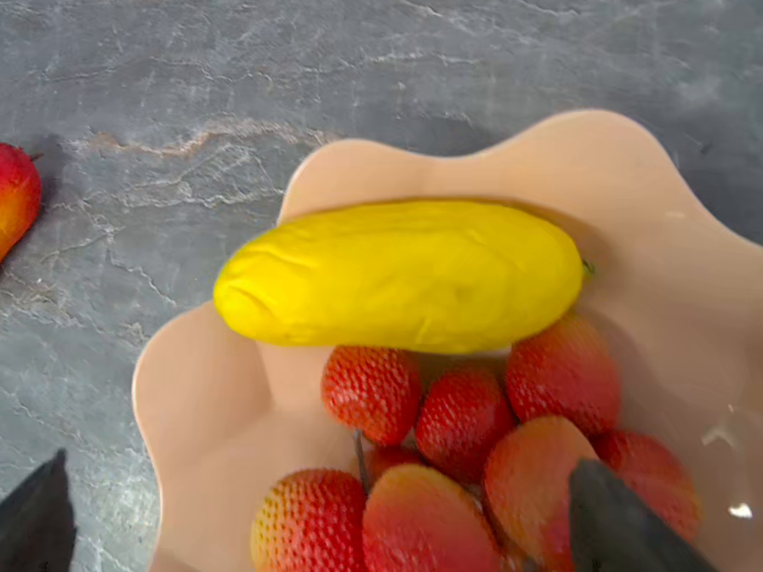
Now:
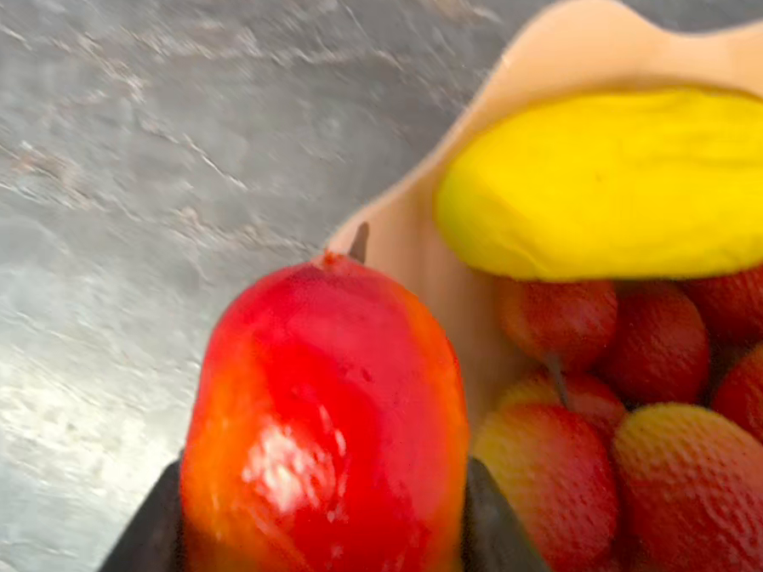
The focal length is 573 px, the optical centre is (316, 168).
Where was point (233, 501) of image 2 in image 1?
moved
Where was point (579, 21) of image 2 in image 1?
[339, 160]
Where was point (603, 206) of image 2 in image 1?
[323, 303]
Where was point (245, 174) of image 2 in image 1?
[176, 294]
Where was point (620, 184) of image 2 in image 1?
[338, 284]
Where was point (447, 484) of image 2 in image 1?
moved
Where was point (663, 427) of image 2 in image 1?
[383, 492]
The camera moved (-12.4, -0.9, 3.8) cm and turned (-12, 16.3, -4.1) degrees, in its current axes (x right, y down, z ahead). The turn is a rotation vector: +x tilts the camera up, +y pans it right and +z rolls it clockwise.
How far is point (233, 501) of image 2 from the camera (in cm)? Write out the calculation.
Match in image 1: it moved, so can't triangulate
Depth ≈ 7.1 cm
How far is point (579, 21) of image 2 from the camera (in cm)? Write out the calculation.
Match in image 1: (339, 160)
Lens distortion: small, but non-square pixels can throw off triangulation
Depth ≈ 16.4 cm
